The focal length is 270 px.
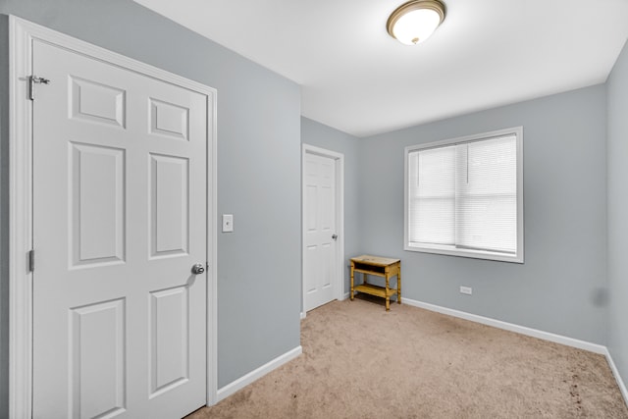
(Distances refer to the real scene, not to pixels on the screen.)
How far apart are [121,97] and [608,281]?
390 centimetres

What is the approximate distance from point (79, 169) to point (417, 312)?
3544mm

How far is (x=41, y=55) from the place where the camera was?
3.95ft

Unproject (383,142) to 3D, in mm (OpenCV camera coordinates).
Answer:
(1021, -985, 3961)

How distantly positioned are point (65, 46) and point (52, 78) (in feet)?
0.54

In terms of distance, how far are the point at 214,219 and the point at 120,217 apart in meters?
0.52

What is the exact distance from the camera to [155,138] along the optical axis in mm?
1547

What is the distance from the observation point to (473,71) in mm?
2213

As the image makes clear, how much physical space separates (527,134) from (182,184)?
3.29m

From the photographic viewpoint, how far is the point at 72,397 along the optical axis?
1291mm

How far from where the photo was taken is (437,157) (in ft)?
11.4

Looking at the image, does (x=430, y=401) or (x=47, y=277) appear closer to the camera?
(x=47, y=277)

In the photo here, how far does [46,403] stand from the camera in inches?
48.2

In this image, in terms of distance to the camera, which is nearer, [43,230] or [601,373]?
[43,230]

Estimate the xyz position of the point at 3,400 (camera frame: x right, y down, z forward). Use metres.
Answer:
(-1.31, 0.81, 1.14)

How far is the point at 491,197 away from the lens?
3.05m

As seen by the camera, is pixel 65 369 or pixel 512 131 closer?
pixel 65 369

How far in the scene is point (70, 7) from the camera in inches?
50.6

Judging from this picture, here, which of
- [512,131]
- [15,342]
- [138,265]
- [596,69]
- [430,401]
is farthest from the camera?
[512,131]

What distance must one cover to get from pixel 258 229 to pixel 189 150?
0.76 meters

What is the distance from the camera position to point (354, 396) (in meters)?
1.87

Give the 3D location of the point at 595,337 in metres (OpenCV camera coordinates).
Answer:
(2.56, 1.16, 2.45)

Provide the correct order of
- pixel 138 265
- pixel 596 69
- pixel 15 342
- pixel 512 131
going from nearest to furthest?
pixel 15 342 < pixel 138 265 < pixel 596 69 < pixel 512 131
